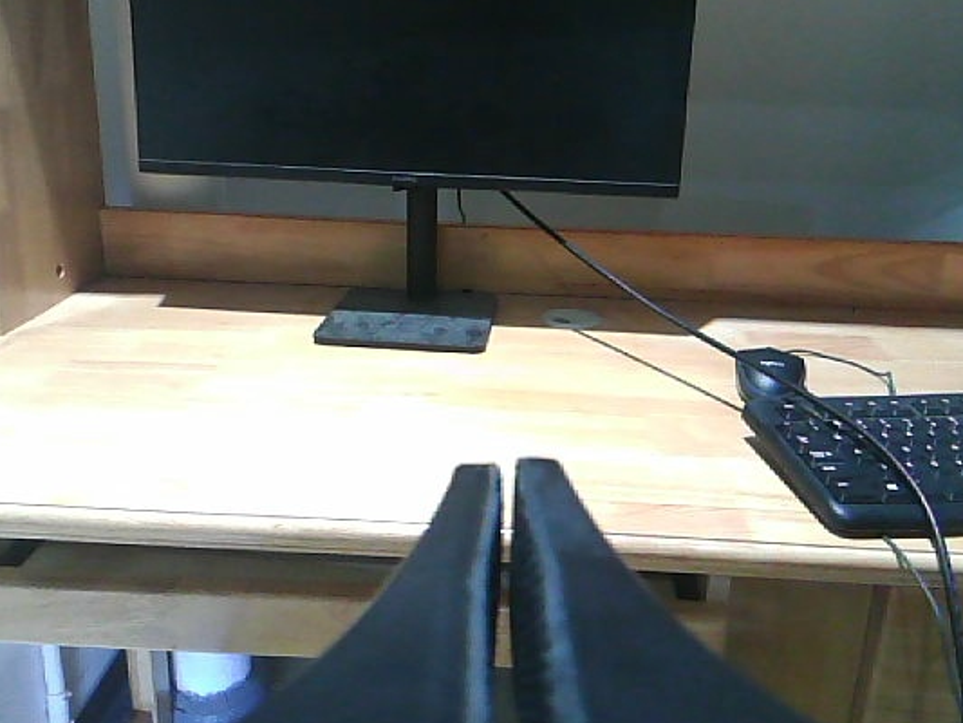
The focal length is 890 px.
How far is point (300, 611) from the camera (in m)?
0.61
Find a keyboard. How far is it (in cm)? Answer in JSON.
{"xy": [940, 450], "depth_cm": 66.6}
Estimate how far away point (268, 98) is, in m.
0.87
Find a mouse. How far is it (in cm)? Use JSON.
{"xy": [776, 366], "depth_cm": 81.8}
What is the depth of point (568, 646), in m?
0.07
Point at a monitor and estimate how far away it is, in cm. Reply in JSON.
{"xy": [416, 33], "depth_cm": 85.0}
